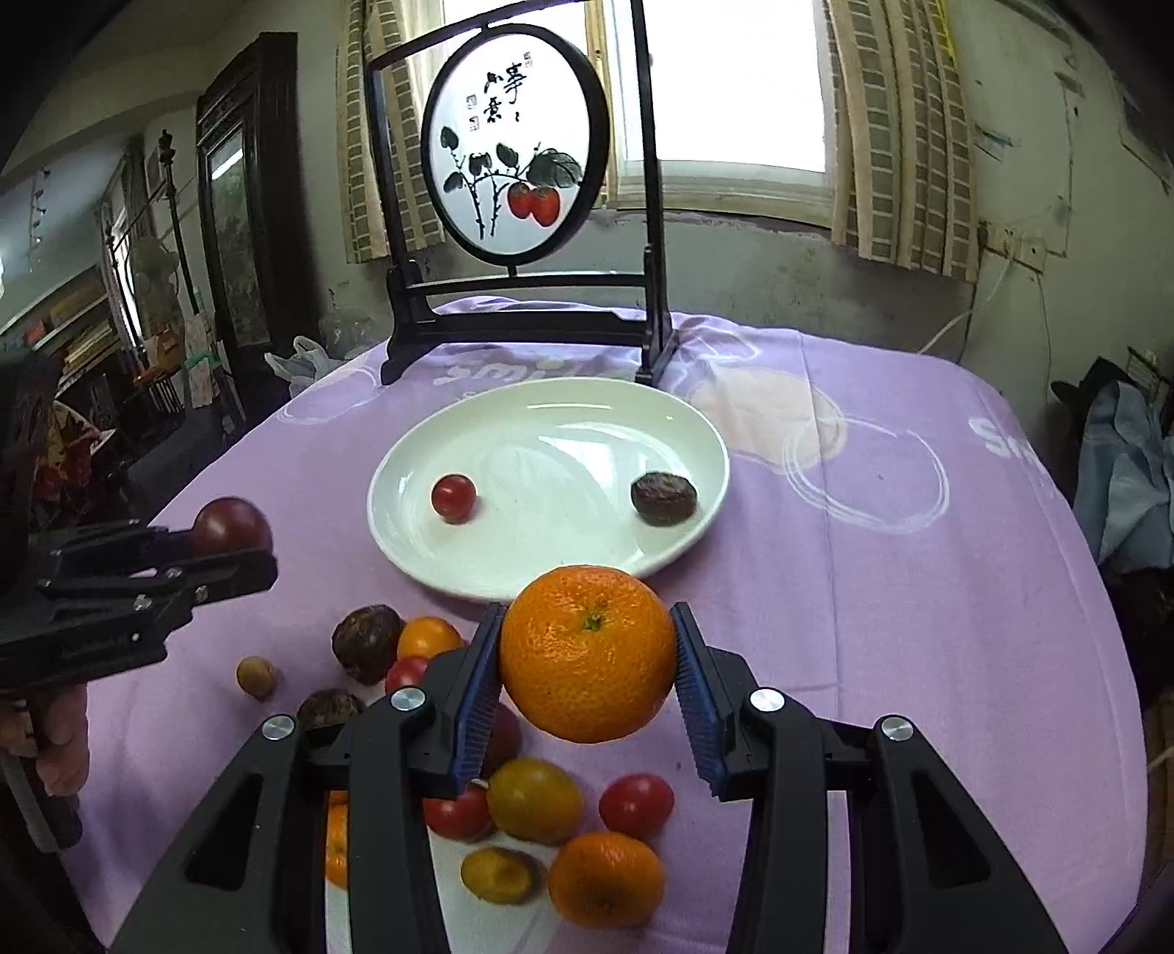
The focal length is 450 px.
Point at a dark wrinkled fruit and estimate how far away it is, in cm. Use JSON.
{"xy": [664, 500], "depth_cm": 27.5}
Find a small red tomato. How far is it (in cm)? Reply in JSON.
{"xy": [453, 497], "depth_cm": 29.5}
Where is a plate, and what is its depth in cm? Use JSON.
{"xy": [412, 470], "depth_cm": 34.4}
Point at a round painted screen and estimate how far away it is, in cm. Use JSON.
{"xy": [513, 139], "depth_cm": 35.7}
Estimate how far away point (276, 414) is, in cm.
47.9
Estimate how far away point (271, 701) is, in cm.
20.3
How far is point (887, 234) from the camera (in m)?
0.581
